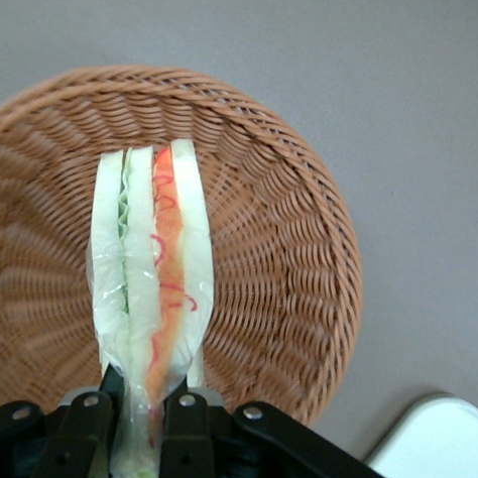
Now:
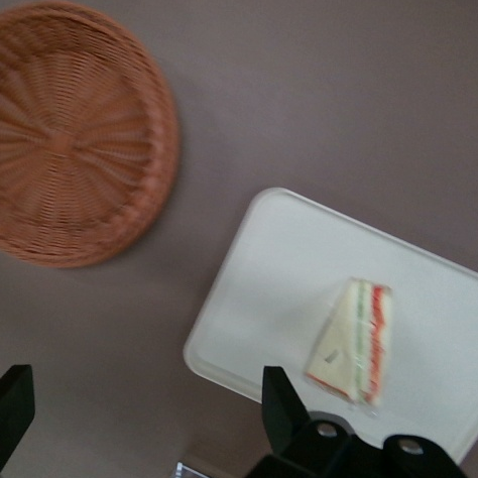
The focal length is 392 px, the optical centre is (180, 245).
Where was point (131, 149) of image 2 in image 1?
[251, 313]
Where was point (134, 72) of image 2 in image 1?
[298, 211]
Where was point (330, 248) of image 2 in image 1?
out of view
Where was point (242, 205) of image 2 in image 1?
[392, 407]
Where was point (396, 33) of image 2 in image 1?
out of view
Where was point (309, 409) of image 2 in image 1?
on the gripper
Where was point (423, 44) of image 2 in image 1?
out of view
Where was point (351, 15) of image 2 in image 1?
out of view
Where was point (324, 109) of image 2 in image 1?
out of view
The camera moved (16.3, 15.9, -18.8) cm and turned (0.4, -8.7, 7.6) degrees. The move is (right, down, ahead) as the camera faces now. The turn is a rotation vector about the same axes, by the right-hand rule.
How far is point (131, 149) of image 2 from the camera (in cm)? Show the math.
In image 1: (251, 313)
Lens distortion: small
With the camera's turn undone = (251, 313) rotated by (-0.4, 8.7, -7.6) degrees = (324, 304)
Shift in x = 324 − 131 = 193 px
Pixels from centre = 324 − 180 = 144 px
Depth = (focal length × move right − pixels from centre × move ahead) / shift = (392 × 16.3 − 144 × (-18.8)) / 193 = (6389.6 − (-2707.2)) / 193 = 9096.8 / 193 = 47.1 cm
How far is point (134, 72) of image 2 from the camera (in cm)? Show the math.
In image 1: (298, 211)
Lens distortion: small
With the camera's turn undone = (298, 211) rotated by (-0.4, 8.7, -7.6) degrees = (360, 192)
Shift in x = 360 − 134 = 226 px
Pixels from centre = 360 − 180 = 180 px
Depth = (focal length × move right − pixels from centre × move ahead) / shift = (392 × 16.3 − 180 × (-18.8)) / 226 = (6389.6 − (-3384)) / 226 = 9773.6 / 226 = 43.2 cm
